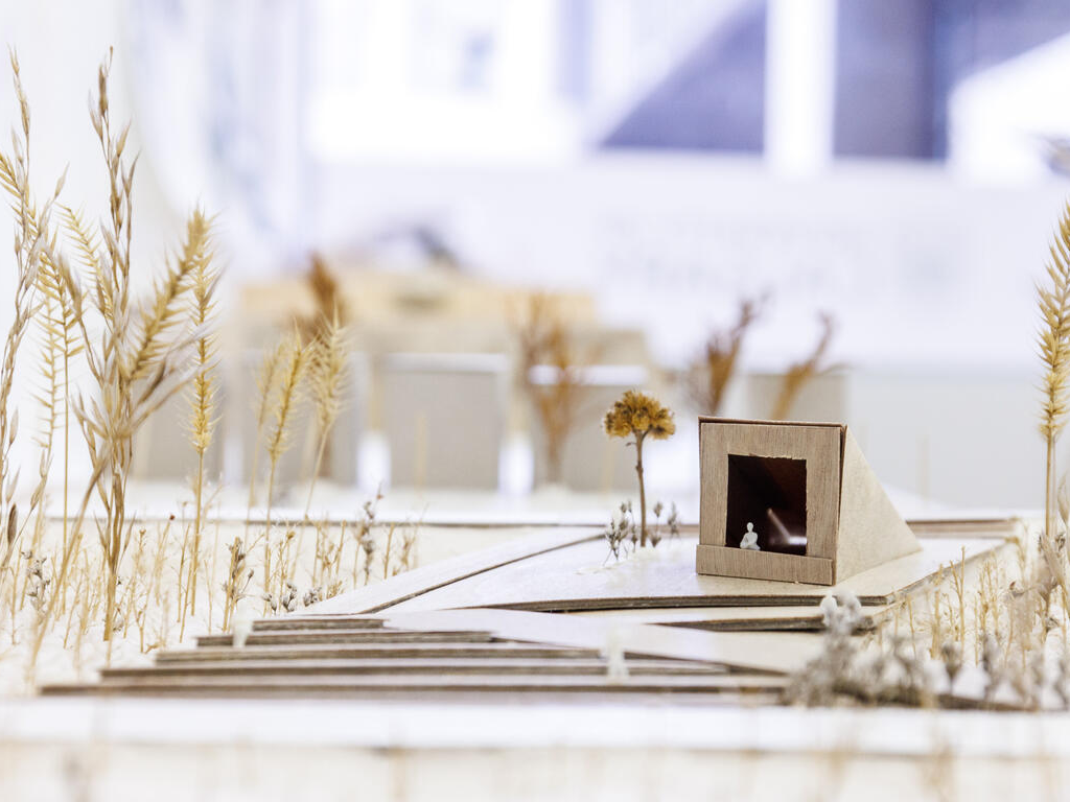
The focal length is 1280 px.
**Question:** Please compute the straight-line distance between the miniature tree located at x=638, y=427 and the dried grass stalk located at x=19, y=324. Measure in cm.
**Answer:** From the miniature tree located at x=638, y=427 to the dried grass stalk located at x=19, y=324 it is 18 centimetres.

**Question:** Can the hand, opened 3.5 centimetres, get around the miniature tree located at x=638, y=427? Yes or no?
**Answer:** yes

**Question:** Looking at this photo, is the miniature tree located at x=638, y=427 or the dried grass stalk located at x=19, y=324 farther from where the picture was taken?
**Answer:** Of the miniature tree located at x=638, y=427 and the dried grass stalk located at x=19, y=324, the one farther from the camera is the miniature tree.

